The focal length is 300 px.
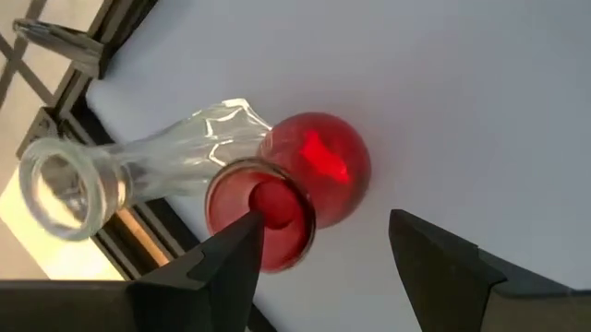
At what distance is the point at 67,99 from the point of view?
23.9 cm

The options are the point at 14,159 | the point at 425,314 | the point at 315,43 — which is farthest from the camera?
the point at 14,159

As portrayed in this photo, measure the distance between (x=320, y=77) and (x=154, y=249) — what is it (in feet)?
0.624

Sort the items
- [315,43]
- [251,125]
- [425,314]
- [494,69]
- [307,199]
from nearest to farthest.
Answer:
[425,314] < [307,199] < [494,69] < [315,43] < [251,125]

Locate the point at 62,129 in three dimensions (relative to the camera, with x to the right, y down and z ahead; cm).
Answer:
(-19.5, -3.3, 24.4)

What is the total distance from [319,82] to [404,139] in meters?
0.062

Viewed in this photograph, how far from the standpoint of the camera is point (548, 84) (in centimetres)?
15.1

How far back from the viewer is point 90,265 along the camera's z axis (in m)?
0.277

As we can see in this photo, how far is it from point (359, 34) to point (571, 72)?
10.8 centimetres

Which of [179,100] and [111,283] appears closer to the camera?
[111,283]

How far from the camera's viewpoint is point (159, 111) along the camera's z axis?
22.7 centimetres

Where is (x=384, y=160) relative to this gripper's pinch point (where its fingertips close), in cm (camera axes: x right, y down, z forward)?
(4.3, -2.5, 7.5)

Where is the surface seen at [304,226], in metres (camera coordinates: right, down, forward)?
(0.002, 0.020, 0.105)

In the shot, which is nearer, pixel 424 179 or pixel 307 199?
pixel 307 199

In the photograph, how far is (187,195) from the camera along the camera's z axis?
0.765 feet

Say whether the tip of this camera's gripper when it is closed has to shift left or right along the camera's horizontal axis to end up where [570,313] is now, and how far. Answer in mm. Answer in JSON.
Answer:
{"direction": "right", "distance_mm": 29}

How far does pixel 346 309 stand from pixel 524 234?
12.3 cm

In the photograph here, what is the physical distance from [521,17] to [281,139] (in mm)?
136

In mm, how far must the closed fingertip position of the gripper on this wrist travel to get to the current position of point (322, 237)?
103

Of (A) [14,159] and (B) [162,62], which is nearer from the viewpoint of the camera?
(B) [162,62]

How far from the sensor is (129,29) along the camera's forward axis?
0.214 meters

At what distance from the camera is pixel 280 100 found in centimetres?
19.7

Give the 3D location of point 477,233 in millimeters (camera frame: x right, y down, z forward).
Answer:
(107, 39, 176)

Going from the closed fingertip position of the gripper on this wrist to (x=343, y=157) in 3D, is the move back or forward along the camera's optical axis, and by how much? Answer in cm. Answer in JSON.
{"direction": "forward", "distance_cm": 4.6}

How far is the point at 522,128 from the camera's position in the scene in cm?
15.8

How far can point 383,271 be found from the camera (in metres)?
0.200

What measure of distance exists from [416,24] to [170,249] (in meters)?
0.230
